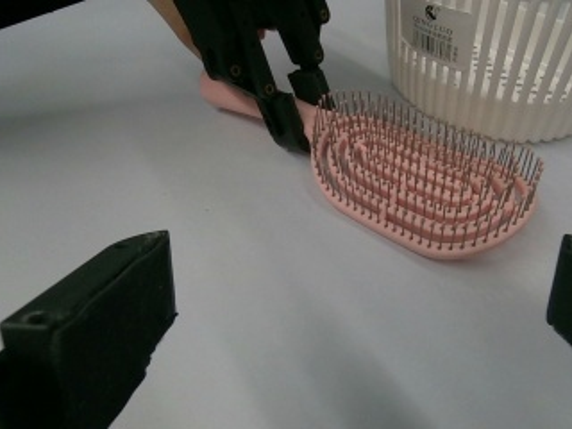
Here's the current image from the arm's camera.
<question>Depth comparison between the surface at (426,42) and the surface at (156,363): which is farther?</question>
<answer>The surface at (426,42).</answer>
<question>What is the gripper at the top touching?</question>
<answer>A pink hairbrush</answer>
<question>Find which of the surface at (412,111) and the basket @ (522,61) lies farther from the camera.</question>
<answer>The surface at (412,111).</answer>
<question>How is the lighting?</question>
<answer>The lighting is rather dim, with soft shadows on the surface.</answer>
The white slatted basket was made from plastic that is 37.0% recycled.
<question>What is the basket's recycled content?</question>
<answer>37.0%</answer>
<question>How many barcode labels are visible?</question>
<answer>One</answer>
